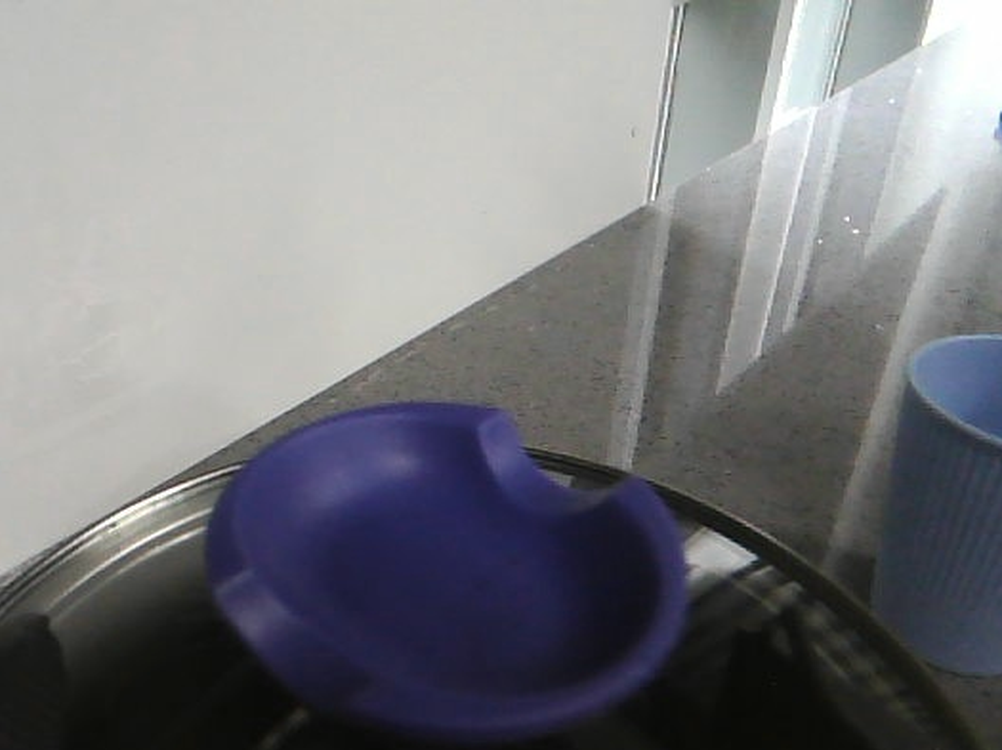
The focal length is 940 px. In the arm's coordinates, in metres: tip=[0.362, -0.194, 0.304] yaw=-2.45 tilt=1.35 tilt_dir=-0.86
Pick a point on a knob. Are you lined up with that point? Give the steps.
Knob: pixel (455, 571)
Going straight down, the gripper lands at: (393, 687)
Gap right in the picture ≈ 0.009 m
Gap up in the picture ≈ 0.019 m
Picture right, in the arm's axes = (cos(yaw), sin(yaw)) = (cos(-2.45), sin(-2.45)) = (-0.770, -0.638)
Picture up, in the arm's axes = (-sin(yaw), cos(yaw)) = (0.638, -0.770)
Move = gap right · picture right + gap up · picture up = 0.009 · (-0.770, -0.638) + 0.019 · (0.638, -0.770) = (0.005, -0.020) m
New position = tip + move = (0.362, -0.194) + (0.005, -0.020) = (0.367, -0.214) m
Length of the move = √(0.005² + (-0.020)²) = 0.021 m
Lined up (within 0.02 m)? 0.021 ≥ 0.02, so no
